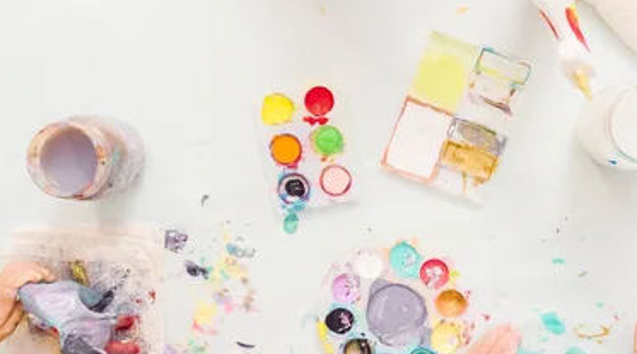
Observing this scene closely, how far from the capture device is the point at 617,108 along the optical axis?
0.79 metres

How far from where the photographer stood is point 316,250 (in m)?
0.90

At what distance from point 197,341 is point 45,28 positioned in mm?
385

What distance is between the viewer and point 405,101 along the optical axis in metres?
0.88

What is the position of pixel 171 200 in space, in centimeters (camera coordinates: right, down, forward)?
(-16, 3, 92)

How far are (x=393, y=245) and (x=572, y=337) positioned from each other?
22cm

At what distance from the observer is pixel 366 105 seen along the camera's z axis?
0.89 m

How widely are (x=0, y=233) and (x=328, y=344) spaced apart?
38 cm

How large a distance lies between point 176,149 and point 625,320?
1.71ft

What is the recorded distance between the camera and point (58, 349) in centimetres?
93

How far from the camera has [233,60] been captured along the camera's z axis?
0.91m

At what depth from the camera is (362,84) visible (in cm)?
89

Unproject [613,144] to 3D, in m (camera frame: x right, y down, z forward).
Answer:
(0.29, -0.03, 0.79)

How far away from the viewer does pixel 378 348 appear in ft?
2.90

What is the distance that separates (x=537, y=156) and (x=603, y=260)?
0.43 ft

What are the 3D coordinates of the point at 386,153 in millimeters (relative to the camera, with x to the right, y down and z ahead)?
(74, -26, 885)

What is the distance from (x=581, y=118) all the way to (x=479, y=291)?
214mm

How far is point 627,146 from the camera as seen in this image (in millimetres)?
789
